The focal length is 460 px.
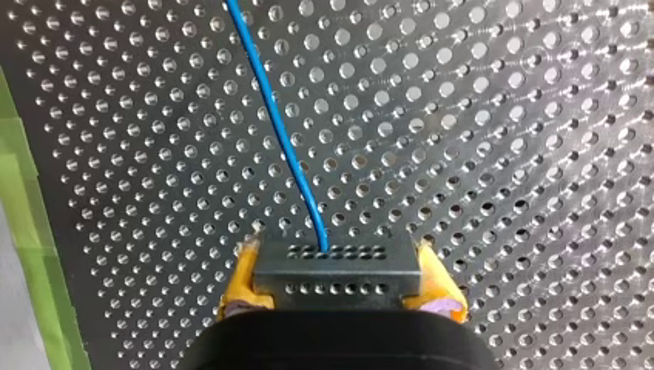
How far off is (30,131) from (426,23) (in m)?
0.300

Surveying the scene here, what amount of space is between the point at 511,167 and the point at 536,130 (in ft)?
0.087

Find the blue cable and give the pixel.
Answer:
(275,116)

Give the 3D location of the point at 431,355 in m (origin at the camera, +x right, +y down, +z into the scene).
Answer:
(0.017, 0.026, 0.077)

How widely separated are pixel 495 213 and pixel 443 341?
9.58 inches

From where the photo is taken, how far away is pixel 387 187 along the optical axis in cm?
31.5

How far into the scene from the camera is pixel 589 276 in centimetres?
30.7

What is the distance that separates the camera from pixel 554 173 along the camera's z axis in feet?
0.962

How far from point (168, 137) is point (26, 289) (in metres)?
0.207

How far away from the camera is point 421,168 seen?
0.305 metres

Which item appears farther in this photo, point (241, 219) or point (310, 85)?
point (241, 219)

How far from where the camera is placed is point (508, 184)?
29.8cm

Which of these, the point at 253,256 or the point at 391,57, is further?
the point at 391,57

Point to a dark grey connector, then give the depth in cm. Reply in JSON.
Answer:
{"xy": [337, 279], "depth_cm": 11.2}

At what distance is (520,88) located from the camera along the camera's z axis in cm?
27.8

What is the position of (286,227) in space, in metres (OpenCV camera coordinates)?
(-0.031, 0.021, 0.338)

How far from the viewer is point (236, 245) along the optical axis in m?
0.350

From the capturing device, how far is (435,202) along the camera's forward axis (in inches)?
12.22
